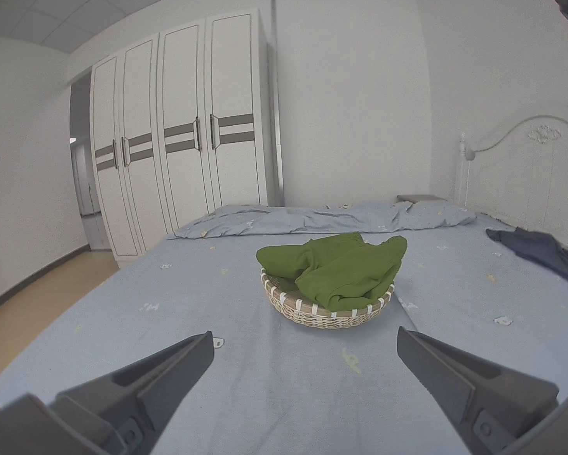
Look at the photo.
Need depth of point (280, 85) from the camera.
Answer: Roughly 1624 millimetres.
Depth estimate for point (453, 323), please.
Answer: Roughly 288 millimetres.
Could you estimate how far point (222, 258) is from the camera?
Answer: Roughly 706 millimetres.
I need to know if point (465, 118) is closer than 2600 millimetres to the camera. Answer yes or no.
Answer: Yes.
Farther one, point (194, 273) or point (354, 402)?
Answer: Point (194, 273).
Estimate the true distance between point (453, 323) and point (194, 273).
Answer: Roughly 693 millimetres.
